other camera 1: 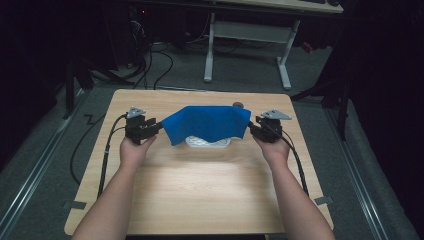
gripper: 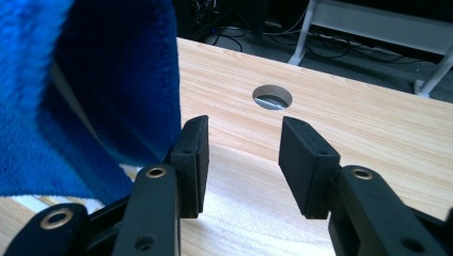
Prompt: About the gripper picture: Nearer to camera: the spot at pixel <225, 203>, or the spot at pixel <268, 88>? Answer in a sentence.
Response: I'd say the spot at pixel <225, 203>.

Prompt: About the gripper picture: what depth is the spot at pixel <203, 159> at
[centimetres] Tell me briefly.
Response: About 8.7 cm from the camera.

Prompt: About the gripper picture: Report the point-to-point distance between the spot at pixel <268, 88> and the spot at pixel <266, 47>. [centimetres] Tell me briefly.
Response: roughly 147.0 cm

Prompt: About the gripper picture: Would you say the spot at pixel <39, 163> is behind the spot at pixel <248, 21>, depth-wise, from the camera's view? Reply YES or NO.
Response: NO

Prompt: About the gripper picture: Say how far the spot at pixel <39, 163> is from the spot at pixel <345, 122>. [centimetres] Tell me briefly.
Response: Looks like 27.5 cm.

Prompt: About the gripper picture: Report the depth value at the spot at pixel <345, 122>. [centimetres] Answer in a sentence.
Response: The depth is 26.4 cm.

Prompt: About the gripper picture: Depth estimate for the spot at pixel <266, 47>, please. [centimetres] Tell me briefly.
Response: 165.8 cm, roughly.

